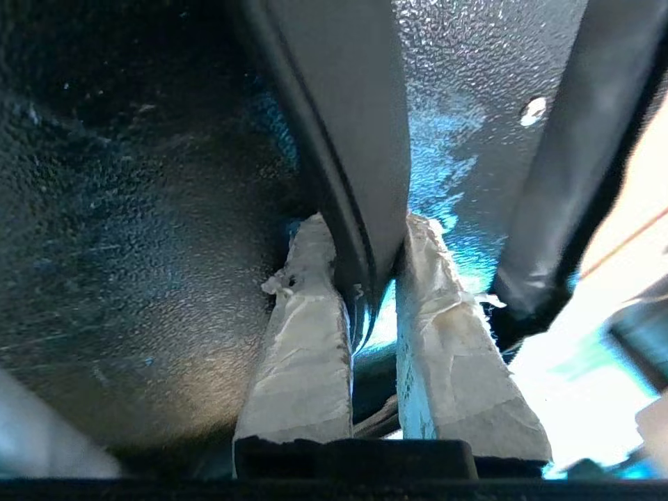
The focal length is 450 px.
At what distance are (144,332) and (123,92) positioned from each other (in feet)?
0.670

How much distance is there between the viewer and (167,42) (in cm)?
20.4

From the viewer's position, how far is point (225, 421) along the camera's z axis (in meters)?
0.504

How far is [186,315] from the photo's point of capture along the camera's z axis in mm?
354

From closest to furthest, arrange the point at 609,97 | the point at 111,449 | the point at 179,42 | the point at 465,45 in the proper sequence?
the point at 179,42 < the point at 465,45 < the point at 609,97 < the point at 111,449

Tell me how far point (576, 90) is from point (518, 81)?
5.5 centimetres

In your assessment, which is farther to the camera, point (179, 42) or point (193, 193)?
point (193, 193)

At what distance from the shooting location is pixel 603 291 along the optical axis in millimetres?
600

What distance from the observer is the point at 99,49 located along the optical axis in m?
0.199

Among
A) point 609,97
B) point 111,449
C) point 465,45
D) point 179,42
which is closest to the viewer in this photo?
point 179,42

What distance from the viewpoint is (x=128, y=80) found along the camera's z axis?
0.211 m

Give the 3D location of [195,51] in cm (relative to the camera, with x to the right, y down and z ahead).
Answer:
(-6.5, -9.4, 21.0)

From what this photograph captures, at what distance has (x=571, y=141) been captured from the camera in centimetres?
35.2

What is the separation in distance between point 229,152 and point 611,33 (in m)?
0.263

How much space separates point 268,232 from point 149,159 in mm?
96

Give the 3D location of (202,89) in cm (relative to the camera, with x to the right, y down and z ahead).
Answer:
(-6.6, -8.1, 22.5)

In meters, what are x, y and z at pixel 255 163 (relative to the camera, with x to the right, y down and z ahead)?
(-0.047, -0.052, 0.269)

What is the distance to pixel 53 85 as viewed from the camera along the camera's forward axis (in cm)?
20.4

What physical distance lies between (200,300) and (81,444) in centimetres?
23.1

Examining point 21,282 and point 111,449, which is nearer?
point 21,282

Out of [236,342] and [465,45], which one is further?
[236,342]

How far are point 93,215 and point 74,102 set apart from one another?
73mm

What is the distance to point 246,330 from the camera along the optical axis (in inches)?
15.49
